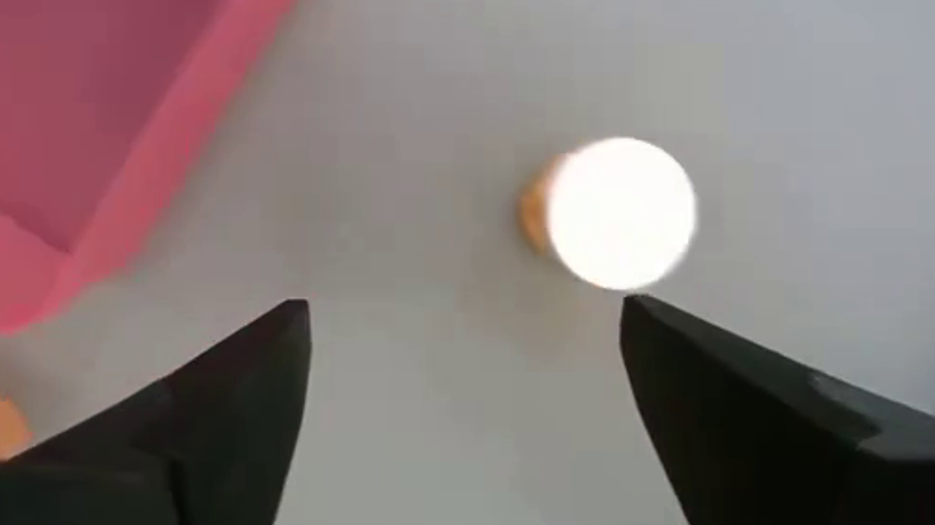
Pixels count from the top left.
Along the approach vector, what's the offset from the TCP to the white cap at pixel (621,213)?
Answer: 0.079m
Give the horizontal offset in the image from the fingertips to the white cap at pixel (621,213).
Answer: right by 0.051m
